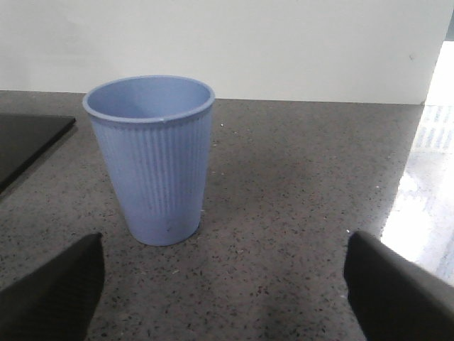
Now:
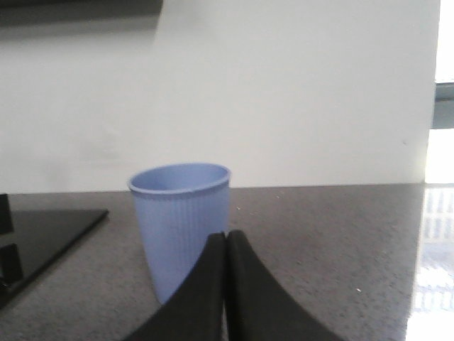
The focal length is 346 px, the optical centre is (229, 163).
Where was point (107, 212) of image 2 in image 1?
[74, 120]
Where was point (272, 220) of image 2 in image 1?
[258, 142]
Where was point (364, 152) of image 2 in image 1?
[367, 67]
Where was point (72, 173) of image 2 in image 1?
[32, 70]
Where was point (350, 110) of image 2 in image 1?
[359, 15]
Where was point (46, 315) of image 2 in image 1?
[2, 244]
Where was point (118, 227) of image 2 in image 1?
[87, 140]
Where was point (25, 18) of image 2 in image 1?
out of view
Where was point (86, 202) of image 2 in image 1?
[50, 105]
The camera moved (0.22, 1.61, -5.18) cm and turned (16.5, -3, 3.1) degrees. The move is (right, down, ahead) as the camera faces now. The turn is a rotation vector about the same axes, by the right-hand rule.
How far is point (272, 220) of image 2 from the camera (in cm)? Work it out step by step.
Same point in image 1: (258, 142)
Lens distortion: small
Without the rotation = (258, 142) rotated by (-16.5, 3, -3.1) degrees = (279, 241)
Disparity in y = 241 − 220 = 21 px
Pixels from centre = 241 − 163 = 78 px
Depth = (focal length × move down − pixels from centre × move ahead) ÷ disparity = (346 × 1.61 − 78 × (-5.18)) ÷ 21 = (557.06 − (-404.04)) ÷ 21 = 961.1 ÷ 21 = 45.8 cm
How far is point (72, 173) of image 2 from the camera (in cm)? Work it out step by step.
Same point in image 1: (32, 70)
Lens distortion: small
Without the rotation = (32, 70) rotated by (-16.5, 3, -3.1) degrees = (59, 182)
Disparity in x = 59 − 72 = -13 px
Pixels from centre = 59 − 229 = -170 px
Depth = (focal length × move right − pixels from centre × move ahead) ÷ disparity = (346 × 0.22 − (-170) × (-5.18)) ÷ (-13) = (76.12 − 880.6) ÷ (-13) = -804.48 ÷ (-13) = 61.9 cm
